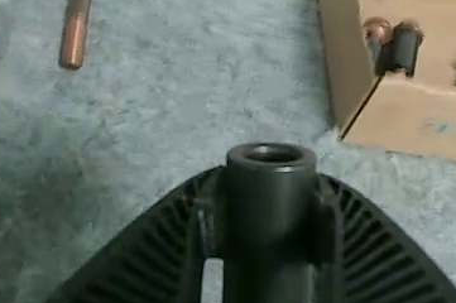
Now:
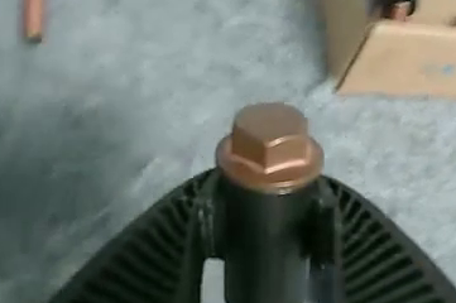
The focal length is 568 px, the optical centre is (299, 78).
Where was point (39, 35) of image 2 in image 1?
[78, 64]
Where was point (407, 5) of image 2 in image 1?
[405, 71]
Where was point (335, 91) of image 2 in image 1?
[340, 140]
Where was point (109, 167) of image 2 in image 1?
[132, 184]
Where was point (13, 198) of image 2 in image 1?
[43, 202]
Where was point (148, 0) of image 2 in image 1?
[175, 47]
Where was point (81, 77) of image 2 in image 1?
[112, 104]
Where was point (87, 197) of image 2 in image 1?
[111, 208]
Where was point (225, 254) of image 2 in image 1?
on the gripper
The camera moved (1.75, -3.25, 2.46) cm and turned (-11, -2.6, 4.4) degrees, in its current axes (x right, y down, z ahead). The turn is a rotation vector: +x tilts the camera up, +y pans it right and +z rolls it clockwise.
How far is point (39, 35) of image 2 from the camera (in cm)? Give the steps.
In image 1: (78, 64)
Lens distortion: small
Corrected for the turn = (78, 64) rotated by (11, 2.6, -4.4) degrees = (98, -29)
Shift in y = -29 - 35 = -64 px
Pixels from centre = -29 - 78 = -107 px
Depth = (focal length * move down - pixels from centre * move ahead) / shift = (568 * (-3.25) - (-107) * 2.46) / (-64) = (-1846 - (-263.22)) / (-64) = -1582.78 / (-64) = 24.7 cm
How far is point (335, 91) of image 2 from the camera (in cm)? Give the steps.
In image 1: (340, 140)
Lens distortion: small
Corrected for the turn = (340, 140) rotated by (11, 2.6, -4.4) degrees = (366, 26)
Shift in y = 26 - 91 = -65 px
Pixels from centre = 26 - 78 = -52 px
Depth = (focal length * move down - pixels from centre * move ahead) / shift = (568 * (-3.25) - (-52) * 2.46) / (-65) = (-1846 - (-127.92)) / (-65) = -1718.08 / (-65) = 26.4 cm
